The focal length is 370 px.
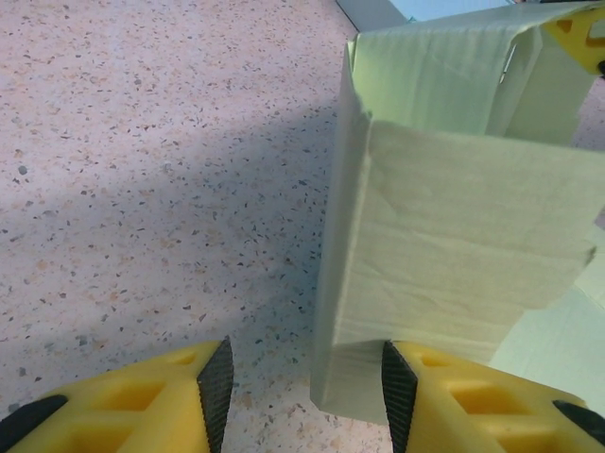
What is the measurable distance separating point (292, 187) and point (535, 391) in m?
0.16

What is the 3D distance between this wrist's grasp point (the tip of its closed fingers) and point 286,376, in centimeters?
6.3

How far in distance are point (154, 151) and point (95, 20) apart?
12.3 centimetres

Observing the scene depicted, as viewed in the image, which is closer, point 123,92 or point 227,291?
point 227,291

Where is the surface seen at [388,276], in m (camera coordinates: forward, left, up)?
(0.079, -0.018, -0.011)

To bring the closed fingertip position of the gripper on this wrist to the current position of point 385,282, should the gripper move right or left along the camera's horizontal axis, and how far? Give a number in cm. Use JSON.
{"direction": "right", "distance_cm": 1.7}

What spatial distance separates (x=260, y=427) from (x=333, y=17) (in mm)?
328

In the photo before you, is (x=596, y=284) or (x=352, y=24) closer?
(x=596, y=284)

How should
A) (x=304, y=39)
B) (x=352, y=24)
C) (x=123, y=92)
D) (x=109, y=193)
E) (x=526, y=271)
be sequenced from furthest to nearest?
(x=352, y=24) → (x=304, y=39) → (x=123, y=92) → (x=109, y=193) → (x=526, y=271)

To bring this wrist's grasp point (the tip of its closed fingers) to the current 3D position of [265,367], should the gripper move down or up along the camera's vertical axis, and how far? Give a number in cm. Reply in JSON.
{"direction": "down", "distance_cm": 2.3}

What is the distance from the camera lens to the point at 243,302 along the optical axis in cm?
16.2

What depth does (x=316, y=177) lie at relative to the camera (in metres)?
0.21

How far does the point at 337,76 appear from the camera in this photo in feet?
0.91

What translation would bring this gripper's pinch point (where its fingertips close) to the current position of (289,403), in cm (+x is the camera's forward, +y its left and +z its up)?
(5.1, 0.6, -3.6)

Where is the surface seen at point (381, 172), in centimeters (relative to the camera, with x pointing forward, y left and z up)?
(6.4, -1.4, 0.9)

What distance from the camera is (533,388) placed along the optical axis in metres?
0.07

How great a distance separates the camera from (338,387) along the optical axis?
0.11 metres

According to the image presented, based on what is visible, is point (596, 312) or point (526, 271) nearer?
point (526, 271)

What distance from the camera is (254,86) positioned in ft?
0.81

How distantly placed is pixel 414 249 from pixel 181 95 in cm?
19.8

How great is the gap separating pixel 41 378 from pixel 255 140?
15.3cm

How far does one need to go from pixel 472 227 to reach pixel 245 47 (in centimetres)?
25.1

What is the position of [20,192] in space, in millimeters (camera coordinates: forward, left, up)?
(164, 127, 15)

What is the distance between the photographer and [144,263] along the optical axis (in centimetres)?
16.0

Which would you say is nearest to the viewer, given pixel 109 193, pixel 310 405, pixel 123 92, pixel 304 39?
pixel 310 405

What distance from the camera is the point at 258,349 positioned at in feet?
0.50

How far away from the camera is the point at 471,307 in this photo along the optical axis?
0.08 meters
